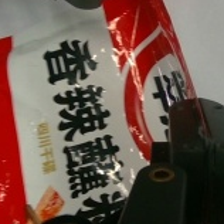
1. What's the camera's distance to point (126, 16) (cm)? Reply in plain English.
The camera is separated from point (126, 16) by 17.1cm.
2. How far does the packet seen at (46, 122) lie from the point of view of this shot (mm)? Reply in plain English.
The packet seen at (46, 122) sits 163mm from the camera.
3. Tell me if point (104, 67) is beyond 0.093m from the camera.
Yes.
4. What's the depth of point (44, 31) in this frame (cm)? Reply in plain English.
In camera coordinates, point (44, 31) has a depth of 18.7cm.
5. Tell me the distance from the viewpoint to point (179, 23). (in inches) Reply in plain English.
From where the picture was taken, point (179, 23) is about 6.5in away.
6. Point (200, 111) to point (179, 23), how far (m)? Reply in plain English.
The segment joining point (200, 111) and point (179, 23) has a length of 0.074m.
